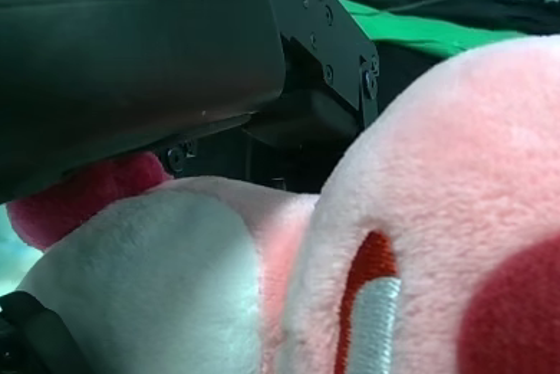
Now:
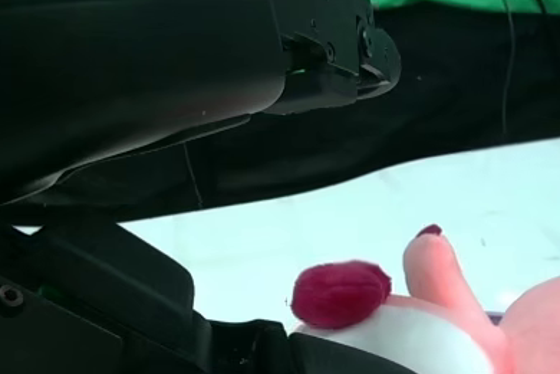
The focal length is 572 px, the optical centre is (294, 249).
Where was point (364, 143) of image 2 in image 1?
hidden
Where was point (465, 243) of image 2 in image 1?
hidden
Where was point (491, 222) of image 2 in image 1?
hidden
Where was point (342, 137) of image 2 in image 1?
hidden
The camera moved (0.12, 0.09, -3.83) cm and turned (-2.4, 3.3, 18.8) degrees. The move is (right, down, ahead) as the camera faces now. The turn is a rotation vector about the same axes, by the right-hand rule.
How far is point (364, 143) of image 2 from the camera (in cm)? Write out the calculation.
In image 1: hidden, so can't triangulate
Estimated depth: about 82.1 cm
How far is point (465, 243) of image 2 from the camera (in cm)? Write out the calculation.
In image 1: hidden, so can't triangulate
Estimated depth: about 42.3 cm
